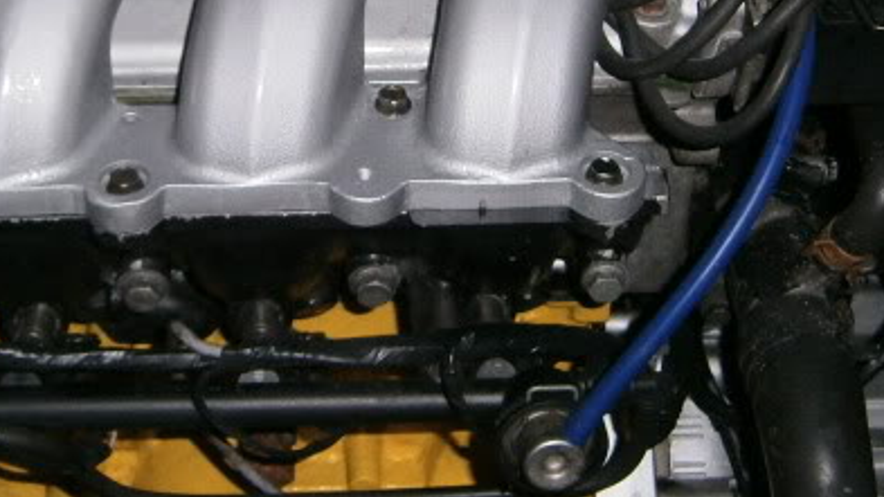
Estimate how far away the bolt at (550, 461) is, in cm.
68.0
